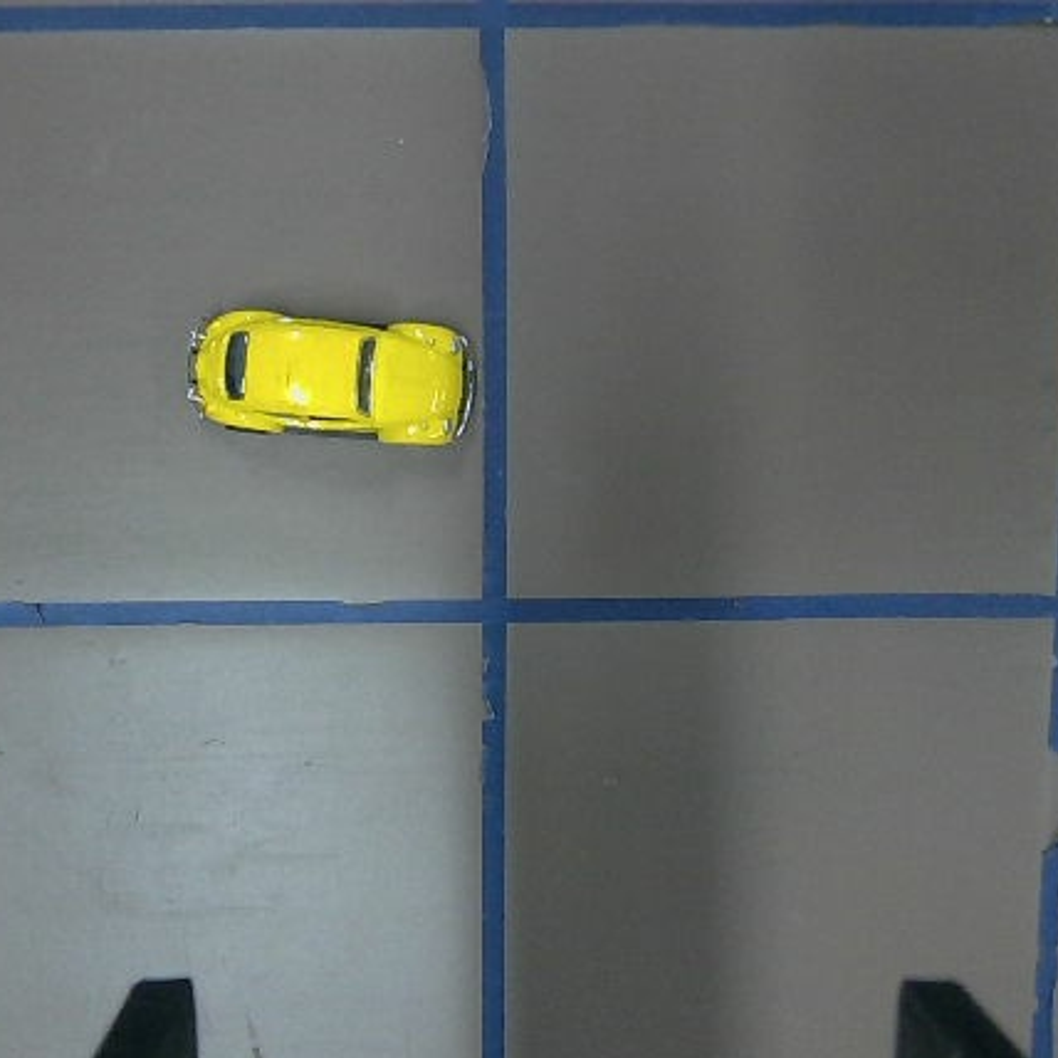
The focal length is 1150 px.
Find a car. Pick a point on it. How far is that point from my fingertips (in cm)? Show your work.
Where the fingertips would meet: pixel (538, 1008), depth ≈ 16.0 cm
Car: pixel (270, 372), depth ≈ 43.8 cm
Ahead = object depth − fingertip depth = 43.8 − 16.0 = 27.8 cm
Right of the fingertips ≈ -8.1 cm
Down from the fingertips ≈ -14.4 cm
Total distance = √(ahead² + right² + down²) = √(27.8² + (-8.1)² + (-14.4)²) = 32.3 cm
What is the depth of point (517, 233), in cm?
47.0
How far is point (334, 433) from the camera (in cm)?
46.9
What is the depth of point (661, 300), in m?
0.472
